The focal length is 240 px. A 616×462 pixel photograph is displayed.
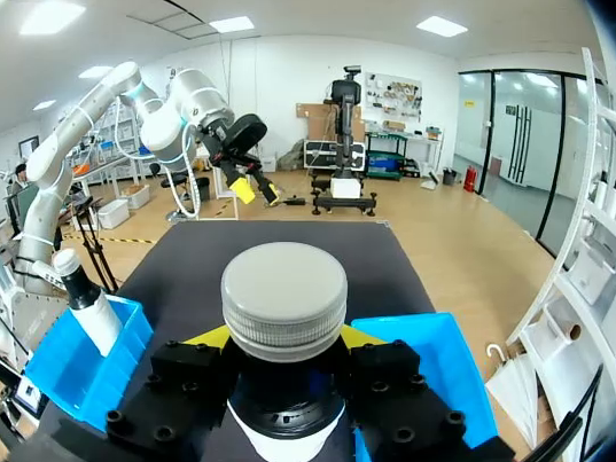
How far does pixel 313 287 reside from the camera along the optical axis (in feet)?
0.26

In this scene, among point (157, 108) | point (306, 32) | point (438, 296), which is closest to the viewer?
point (157, 108)

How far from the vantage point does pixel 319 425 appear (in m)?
0.08

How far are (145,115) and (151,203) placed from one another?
2737 mm

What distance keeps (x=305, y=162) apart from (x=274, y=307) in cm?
368.2

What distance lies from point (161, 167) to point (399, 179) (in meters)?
3.52

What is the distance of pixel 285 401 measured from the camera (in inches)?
3.05

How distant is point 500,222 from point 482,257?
120.6 cm

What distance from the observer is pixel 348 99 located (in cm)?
214.2

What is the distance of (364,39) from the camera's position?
323.0 cm

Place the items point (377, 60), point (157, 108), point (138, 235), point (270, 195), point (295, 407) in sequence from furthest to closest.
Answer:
point (377, 60) → point (138, 235) → point (157, 108) → point (270, 195) → point (295, 407)

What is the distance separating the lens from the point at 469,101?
337.4 cm

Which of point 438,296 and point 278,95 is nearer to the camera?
point 438,296

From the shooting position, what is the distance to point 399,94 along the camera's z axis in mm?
3716

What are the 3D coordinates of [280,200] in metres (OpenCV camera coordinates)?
(-0.326, -0.370, 2.866)

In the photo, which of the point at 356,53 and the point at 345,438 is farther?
the point at 356,53

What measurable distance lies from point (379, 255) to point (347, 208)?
84.28 inches

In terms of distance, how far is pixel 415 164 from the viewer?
4012mm

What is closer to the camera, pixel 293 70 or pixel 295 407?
pixel 295 407

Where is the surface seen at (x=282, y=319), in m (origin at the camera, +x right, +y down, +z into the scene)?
(-0.007, 0.025, 0.066)

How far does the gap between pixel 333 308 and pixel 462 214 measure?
3.31m

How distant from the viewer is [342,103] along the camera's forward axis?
86.08 inches

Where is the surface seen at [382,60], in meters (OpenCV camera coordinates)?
(1.372, -3.073, 3.416)
